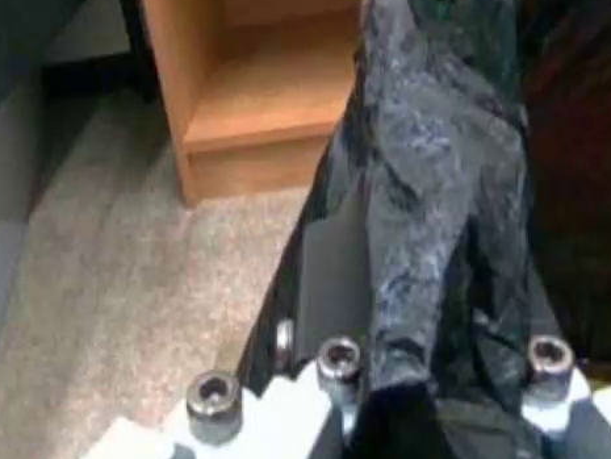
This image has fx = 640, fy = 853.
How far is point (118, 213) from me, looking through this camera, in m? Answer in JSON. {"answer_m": 0.819}
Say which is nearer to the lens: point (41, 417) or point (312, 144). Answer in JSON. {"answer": "point (41, 417)"}
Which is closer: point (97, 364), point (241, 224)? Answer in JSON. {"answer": "point (97, 364)"}
